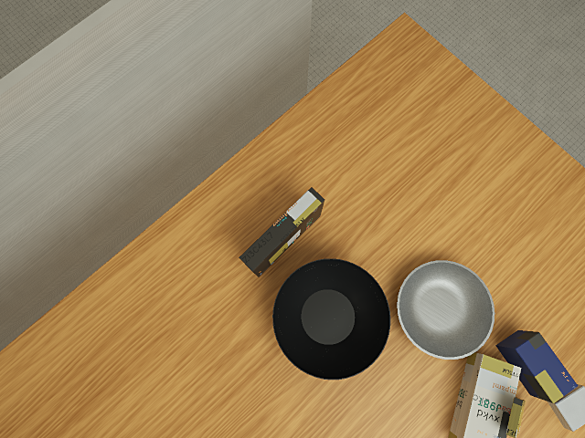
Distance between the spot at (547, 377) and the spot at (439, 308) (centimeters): 15
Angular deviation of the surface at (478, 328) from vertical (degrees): 44
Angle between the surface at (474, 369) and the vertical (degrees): 1
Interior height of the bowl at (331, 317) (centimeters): 5
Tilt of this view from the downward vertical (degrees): 13
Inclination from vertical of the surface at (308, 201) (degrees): 90
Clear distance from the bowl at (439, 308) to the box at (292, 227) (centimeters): 15
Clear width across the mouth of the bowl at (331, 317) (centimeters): 15
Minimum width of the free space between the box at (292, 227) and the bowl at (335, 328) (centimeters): 3
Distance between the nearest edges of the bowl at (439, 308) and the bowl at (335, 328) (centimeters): 3
